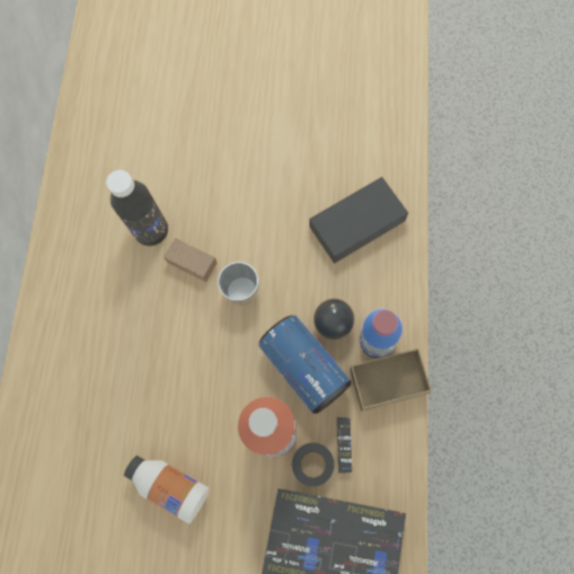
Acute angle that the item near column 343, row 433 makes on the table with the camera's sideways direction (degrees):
90
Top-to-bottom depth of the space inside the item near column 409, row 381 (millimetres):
32
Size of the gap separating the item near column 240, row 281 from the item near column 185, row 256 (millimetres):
26
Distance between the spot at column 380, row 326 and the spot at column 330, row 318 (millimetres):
83
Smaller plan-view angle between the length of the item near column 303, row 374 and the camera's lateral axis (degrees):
51
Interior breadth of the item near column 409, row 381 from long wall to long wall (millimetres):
55
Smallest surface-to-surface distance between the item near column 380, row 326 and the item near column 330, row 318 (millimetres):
12
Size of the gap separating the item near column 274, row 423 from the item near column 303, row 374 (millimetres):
22
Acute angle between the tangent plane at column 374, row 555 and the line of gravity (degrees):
90
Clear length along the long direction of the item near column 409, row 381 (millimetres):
90
